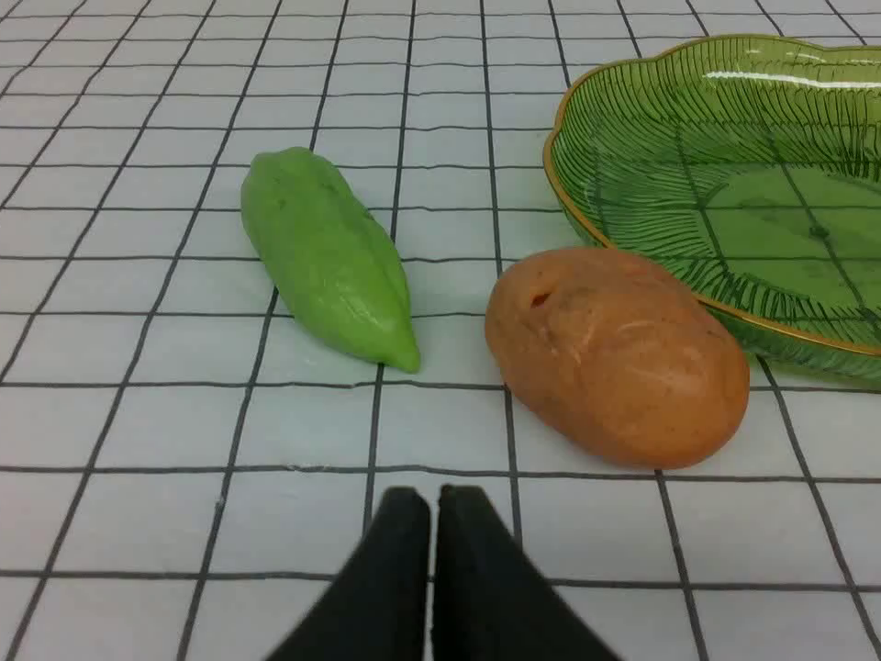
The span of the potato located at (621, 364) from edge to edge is 6 centimetres.
